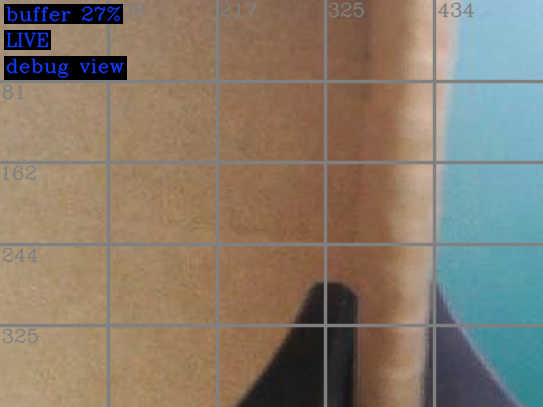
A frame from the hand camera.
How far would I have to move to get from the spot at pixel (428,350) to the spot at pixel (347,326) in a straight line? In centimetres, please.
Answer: 1.1 centimetres
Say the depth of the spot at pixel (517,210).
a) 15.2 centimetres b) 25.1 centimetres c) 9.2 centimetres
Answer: b)
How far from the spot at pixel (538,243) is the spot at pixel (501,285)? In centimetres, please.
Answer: 1.7 centimetres
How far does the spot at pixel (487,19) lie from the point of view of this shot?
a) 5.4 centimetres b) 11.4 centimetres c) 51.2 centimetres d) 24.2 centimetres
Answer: d)
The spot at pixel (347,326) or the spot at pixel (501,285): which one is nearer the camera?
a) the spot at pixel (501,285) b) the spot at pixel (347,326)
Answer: b)
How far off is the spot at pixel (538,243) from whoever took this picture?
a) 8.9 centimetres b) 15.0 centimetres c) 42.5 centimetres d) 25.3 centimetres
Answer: d)
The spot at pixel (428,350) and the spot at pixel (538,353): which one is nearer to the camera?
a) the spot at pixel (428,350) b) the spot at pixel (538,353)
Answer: a)
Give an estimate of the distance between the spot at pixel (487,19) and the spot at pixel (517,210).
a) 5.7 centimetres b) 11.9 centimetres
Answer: a)
